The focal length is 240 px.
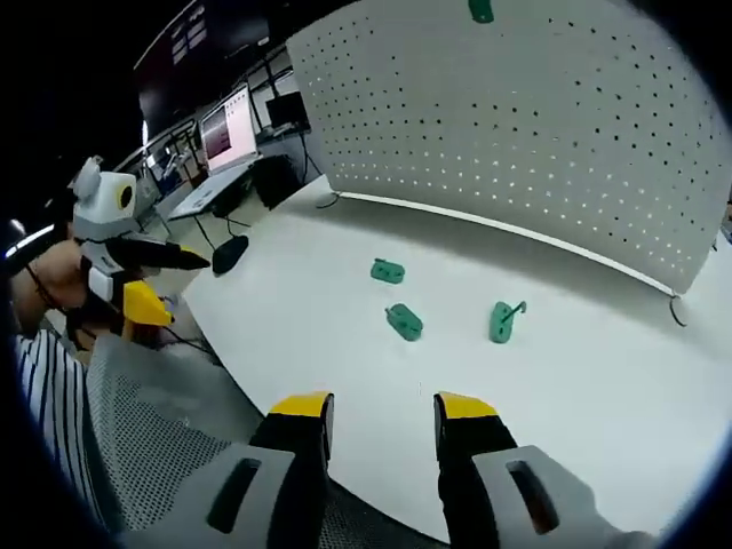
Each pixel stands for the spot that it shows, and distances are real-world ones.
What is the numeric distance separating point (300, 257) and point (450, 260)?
0.228 meters

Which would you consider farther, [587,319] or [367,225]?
[367,225]

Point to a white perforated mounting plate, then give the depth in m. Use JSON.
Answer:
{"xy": [515, 126], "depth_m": 0.211}

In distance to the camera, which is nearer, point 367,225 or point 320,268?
point 320,268

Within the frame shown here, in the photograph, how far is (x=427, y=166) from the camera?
331mm

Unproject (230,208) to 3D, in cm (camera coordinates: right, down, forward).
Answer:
(-235.7, -113.5, 315.2)

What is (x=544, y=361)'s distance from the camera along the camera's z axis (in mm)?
182

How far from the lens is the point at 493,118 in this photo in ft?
0.723

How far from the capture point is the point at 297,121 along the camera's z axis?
2324mm

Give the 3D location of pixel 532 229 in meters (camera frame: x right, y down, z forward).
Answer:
(0.217, -0.074, 0.292)

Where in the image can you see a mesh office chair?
[149, 458]

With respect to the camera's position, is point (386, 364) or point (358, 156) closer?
point (386, 364)

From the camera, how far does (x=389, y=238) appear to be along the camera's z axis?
1.173 ft

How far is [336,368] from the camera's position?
227 mm

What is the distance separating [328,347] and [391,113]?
1.074 feet

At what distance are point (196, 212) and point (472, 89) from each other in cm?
60.5

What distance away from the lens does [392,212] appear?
16.10 inches

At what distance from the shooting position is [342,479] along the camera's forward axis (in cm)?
14.8

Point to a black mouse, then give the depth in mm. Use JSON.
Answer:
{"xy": [229, 254], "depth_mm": 399}

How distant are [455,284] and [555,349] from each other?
13.7 cm
